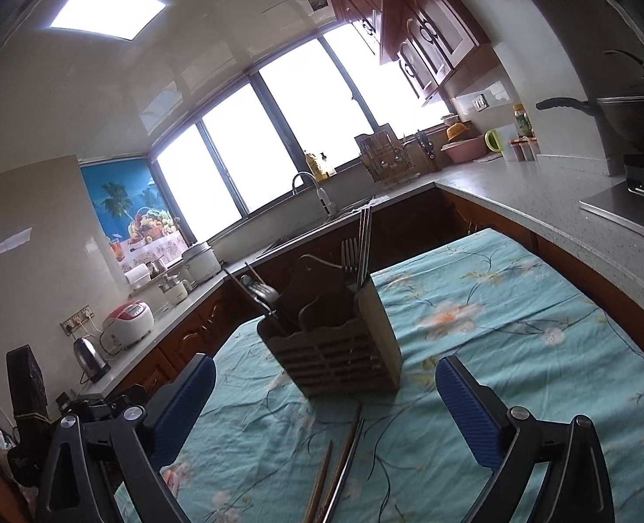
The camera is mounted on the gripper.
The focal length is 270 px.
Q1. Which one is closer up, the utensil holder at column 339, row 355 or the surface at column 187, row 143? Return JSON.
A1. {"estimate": "utensil holder at column 339, row 355"}

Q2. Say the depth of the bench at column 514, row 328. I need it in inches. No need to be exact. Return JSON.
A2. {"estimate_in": 11}

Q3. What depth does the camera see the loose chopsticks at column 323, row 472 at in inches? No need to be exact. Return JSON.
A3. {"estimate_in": 9}

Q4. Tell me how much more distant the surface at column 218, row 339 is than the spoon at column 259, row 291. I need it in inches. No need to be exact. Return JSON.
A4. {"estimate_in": 43}

